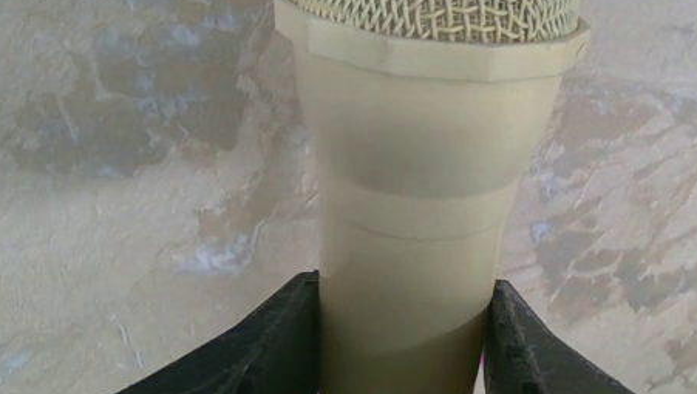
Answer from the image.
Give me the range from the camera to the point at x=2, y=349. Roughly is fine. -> 20 cm
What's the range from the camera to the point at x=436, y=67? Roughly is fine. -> 9 cm
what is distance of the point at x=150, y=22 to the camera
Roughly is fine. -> 18 cm
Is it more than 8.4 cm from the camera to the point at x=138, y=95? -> yes
